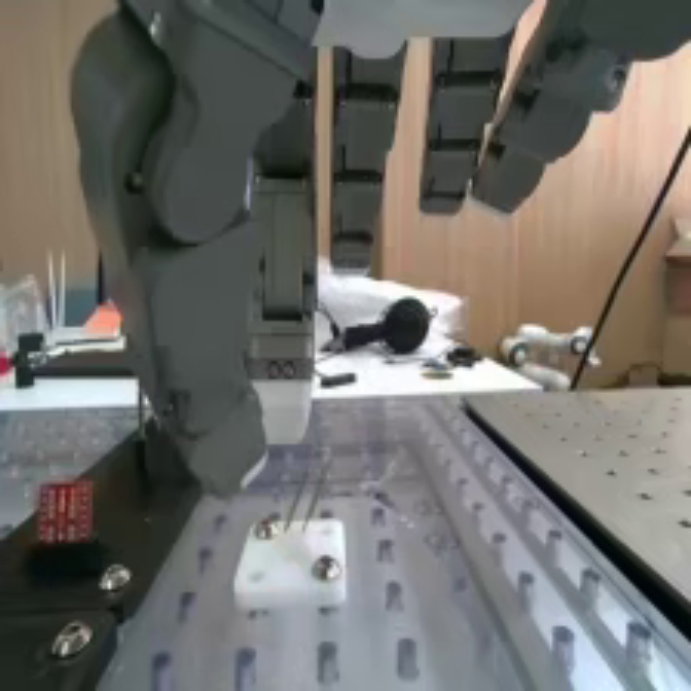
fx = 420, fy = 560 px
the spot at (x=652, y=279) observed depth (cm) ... 286
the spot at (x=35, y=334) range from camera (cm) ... 99
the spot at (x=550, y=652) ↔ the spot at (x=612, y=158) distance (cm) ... 328
